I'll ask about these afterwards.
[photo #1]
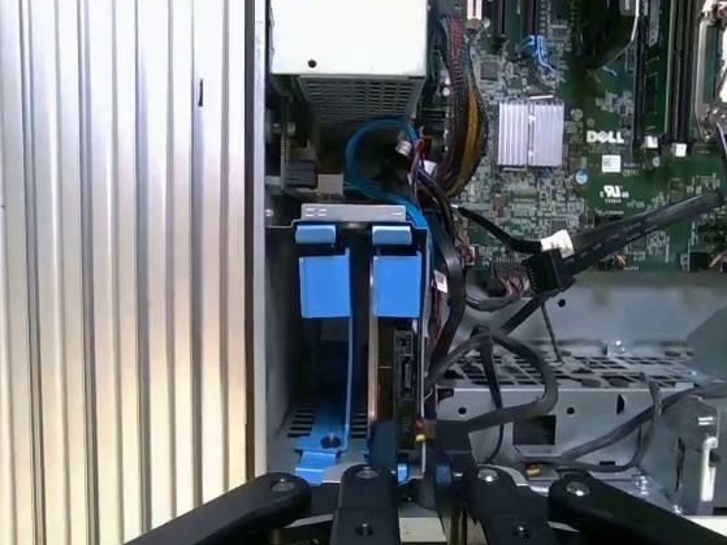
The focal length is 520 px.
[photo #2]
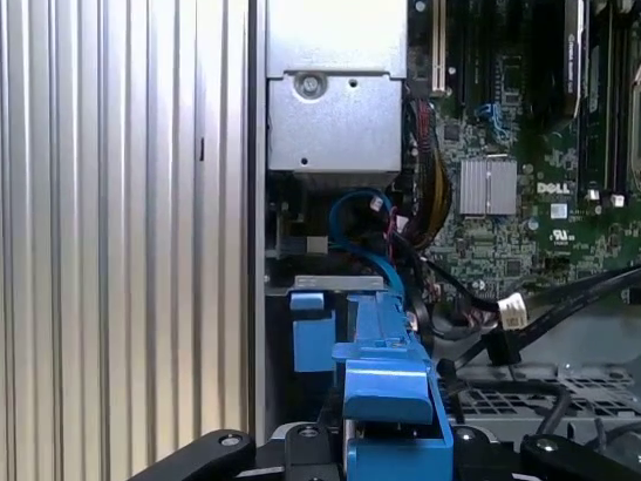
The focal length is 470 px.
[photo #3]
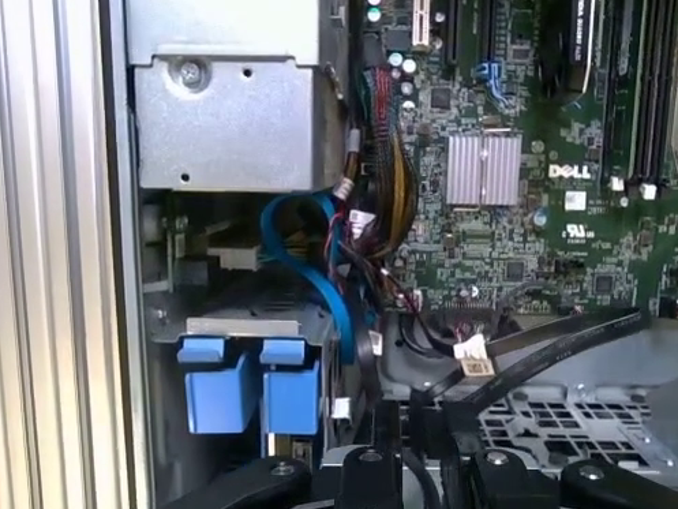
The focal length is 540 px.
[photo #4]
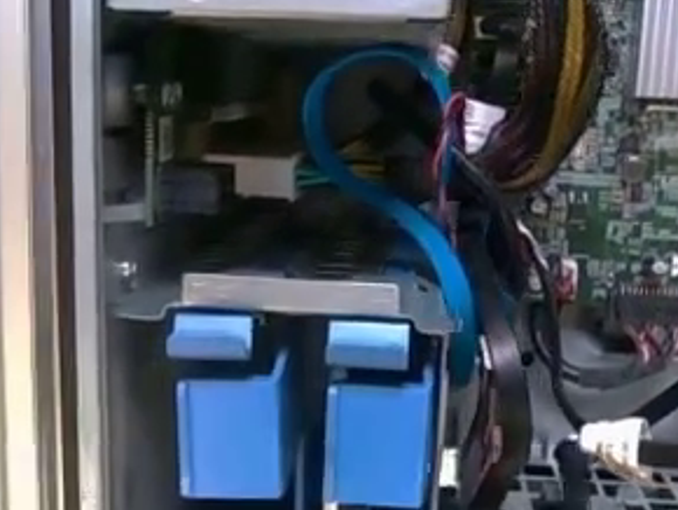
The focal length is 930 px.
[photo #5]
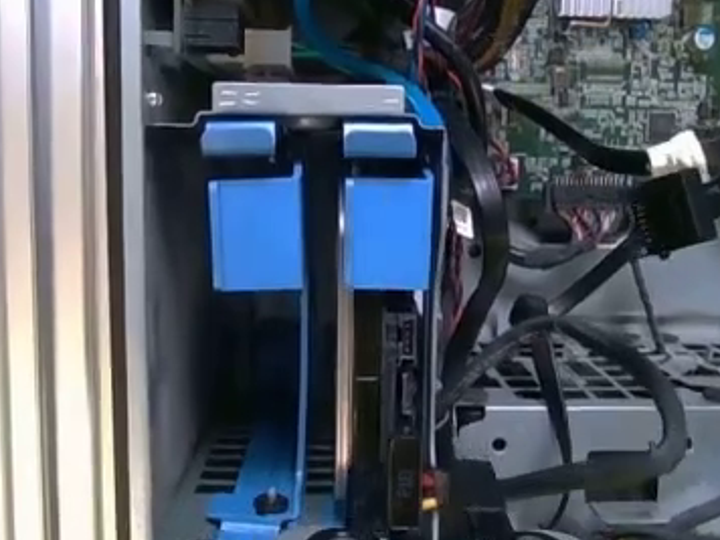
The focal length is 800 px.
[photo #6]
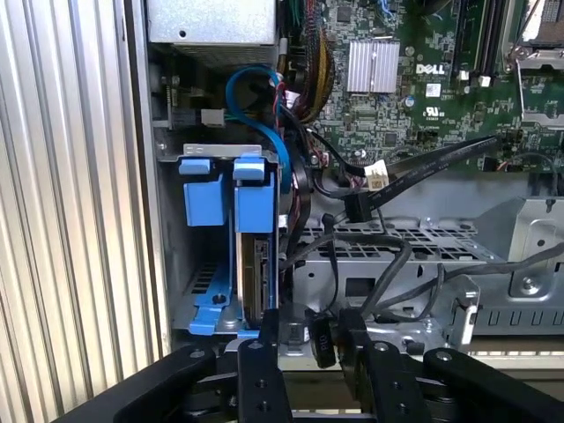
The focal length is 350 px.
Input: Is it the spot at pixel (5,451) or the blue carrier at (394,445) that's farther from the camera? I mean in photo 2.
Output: The spot at pixel (5,451) is further.
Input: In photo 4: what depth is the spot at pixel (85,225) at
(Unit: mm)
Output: 174 mm or so.
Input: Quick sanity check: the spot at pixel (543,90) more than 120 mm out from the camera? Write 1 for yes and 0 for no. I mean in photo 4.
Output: 1
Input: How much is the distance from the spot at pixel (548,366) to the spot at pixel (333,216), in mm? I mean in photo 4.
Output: Roughly 108 mm.
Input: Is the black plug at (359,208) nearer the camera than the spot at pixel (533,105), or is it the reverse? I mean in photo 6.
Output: The black plug at (359,208) is the nearer one.
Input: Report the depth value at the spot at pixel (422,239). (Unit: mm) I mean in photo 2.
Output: About 301 mm.
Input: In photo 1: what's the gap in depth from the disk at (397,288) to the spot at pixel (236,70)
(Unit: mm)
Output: By about 150 mm.
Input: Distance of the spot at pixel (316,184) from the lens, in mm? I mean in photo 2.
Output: Somewhere near 257 mm.
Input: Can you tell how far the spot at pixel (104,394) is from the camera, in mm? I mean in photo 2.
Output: Close to 393 mm.
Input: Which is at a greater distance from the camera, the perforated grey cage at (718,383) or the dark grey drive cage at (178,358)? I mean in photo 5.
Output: That would be the perforated grey cage.
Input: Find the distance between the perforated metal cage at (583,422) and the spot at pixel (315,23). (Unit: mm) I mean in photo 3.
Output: Somewhere around 280 mm.
